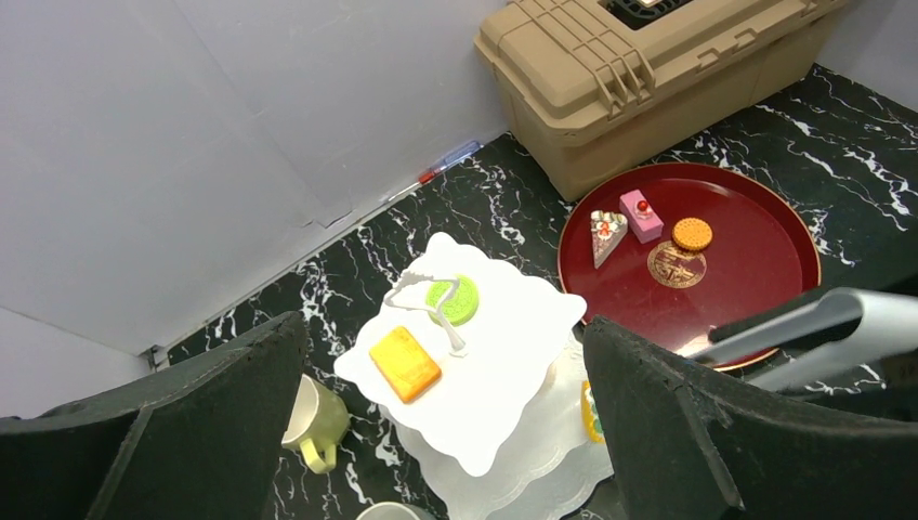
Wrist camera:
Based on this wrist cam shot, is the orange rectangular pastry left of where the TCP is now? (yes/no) yes
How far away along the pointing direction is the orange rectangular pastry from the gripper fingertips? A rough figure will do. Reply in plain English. 9 centimetres more.
